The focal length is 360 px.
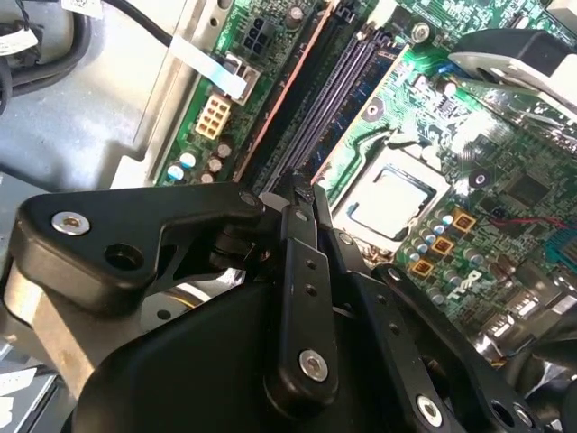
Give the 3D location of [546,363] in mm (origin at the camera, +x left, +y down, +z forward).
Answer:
(-133, 76, 181)

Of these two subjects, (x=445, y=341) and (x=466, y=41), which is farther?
(x=466, y=41)

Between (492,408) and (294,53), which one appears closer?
(492,408)

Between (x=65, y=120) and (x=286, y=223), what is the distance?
15.3 centimetres

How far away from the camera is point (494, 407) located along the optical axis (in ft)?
0.259

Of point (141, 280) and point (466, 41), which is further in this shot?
point (466, 41)

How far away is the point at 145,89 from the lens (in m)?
0.186

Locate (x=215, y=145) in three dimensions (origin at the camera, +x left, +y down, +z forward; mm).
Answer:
(36, -35, 177)

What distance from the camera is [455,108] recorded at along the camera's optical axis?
0.179m

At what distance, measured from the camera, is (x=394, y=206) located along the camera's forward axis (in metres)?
0.199

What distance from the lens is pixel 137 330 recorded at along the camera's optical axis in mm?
68

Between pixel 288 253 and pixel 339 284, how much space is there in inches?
0.83

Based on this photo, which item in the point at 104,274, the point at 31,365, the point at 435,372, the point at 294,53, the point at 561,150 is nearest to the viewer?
the point at 104,274

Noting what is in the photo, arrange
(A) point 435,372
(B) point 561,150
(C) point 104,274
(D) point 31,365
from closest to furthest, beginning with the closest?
(C) point 104,274, (A) point 435,372, (D) point 31,365, (B) point 561,150

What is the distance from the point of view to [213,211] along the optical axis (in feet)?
0.317

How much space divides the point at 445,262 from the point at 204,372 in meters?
0.200

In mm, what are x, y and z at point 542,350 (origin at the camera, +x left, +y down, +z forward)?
(-133, 71, 185)

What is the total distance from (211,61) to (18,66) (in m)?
0.097

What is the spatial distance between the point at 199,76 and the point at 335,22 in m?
0.070

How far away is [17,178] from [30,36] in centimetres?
10.0

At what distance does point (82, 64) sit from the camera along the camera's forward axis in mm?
180

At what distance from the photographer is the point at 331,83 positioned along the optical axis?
166 mm

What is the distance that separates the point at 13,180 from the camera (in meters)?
0.192
